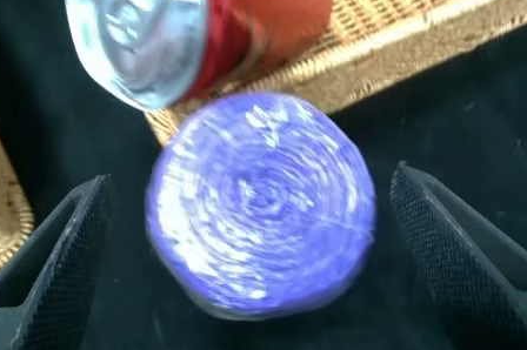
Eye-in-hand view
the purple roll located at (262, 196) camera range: 10.2 centimeters.
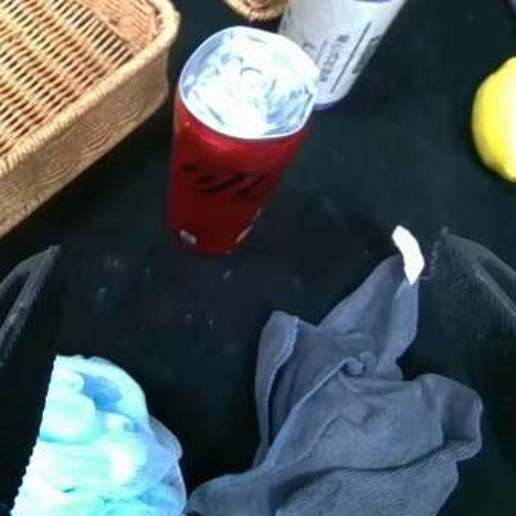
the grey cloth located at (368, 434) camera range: 26.0 centimeters.
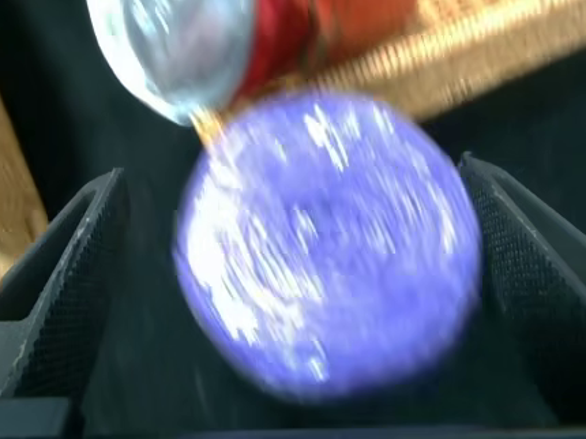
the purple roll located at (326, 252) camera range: 8.7 centimeters.
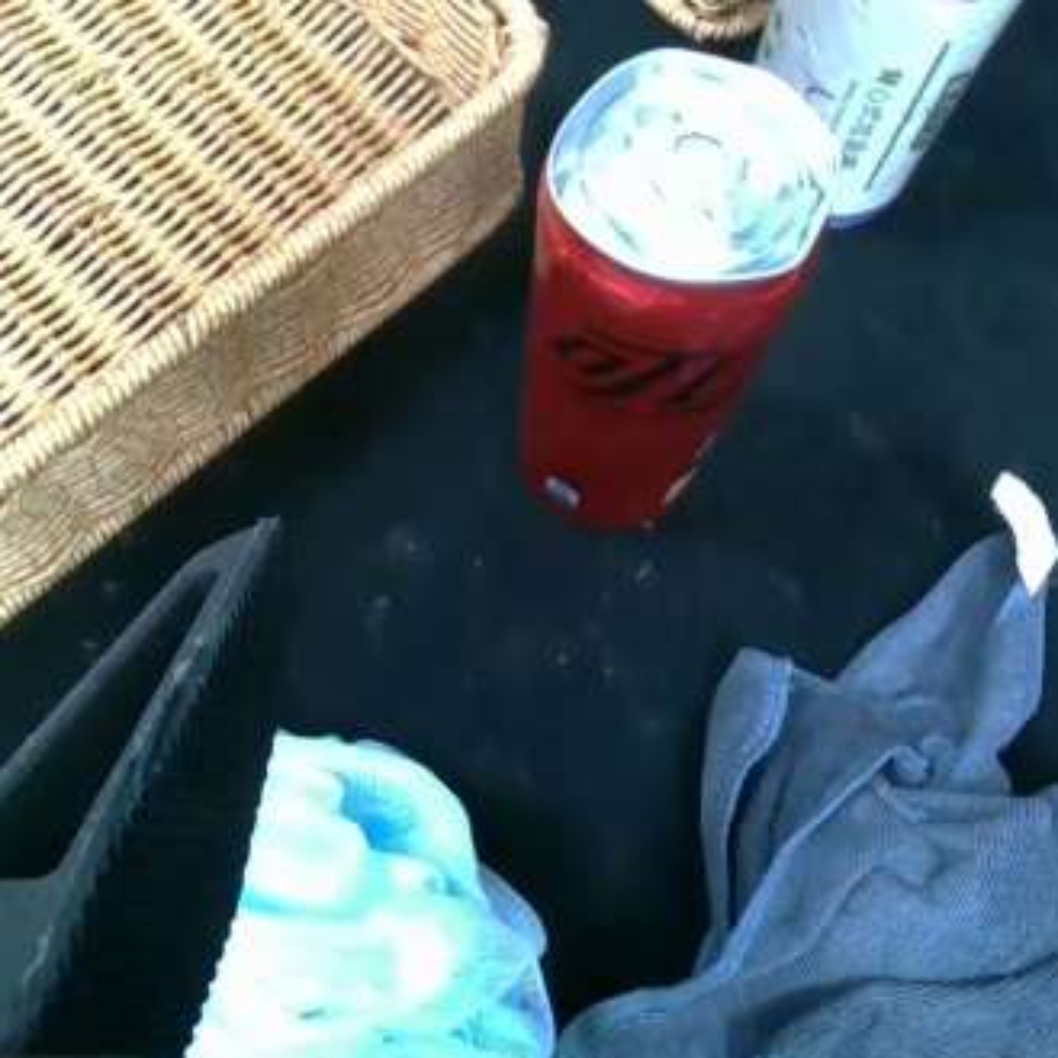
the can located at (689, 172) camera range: 19.3 centimeters.
